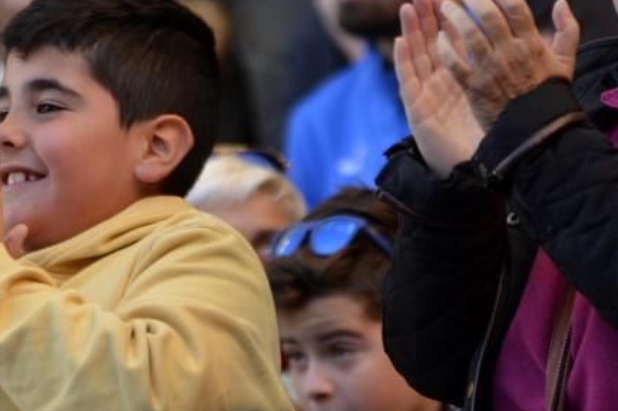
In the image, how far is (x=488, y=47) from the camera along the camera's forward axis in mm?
6278

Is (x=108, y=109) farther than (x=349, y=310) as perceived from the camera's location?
No

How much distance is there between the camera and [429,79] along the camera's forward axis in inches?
258

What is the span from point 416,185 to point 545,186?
49 centimetres

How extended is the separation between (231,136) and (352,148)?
2.06 metres

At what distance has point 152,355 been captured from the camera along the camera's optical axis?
6204mm

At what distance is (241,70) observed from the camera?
14.0 metres

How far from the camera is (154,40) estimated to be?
7149 millimetres

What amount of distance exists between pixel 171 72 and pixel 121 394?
3.66 feet

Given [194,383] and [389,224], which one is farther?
[389,224]

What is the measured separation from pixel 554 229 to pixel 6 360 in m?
0.76

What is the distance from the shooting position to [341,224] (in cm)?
861

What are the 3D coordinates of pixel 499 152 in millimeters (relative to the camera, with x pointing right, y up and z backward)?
(246, 68, -6106)

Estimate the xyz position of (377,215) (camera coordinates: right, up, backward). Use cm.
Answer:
(13, -2, -870)

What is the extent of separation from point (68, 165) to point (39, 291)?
62 cm

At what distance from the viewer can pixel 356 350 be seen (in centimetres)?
849

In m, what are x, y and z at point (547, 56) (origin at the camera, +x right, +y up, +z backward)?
(0.32, 0.20, -6.26)

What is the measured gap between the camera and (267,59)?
14.0 m

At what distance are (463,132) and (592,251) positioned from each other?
548 mm

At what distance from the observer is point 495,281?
6649 mm

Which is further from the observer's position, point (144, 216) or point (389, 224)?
point (389, 224)
